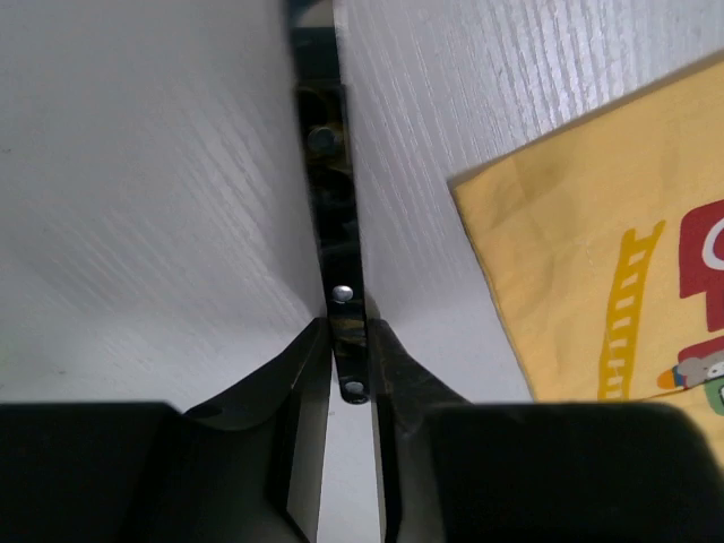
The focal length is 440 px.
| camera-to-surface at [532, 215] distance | 12.6 cm |
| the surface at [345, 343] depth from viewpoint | 14.7 cm |
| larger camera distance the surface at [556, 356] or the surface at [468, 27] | The surface at [556, 356] |
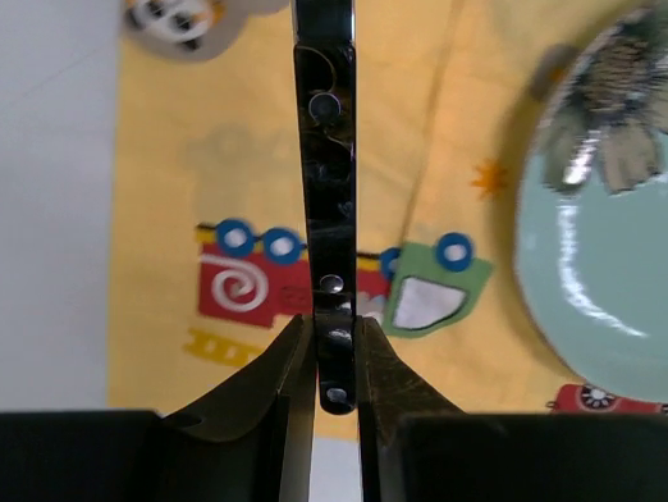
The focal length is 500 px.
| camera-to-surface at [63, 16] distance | 20.3 cm |
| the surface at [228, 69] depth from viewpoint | 21.0 cm |
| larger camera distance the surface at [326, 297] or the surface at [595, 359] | The surface at [595, 359] |
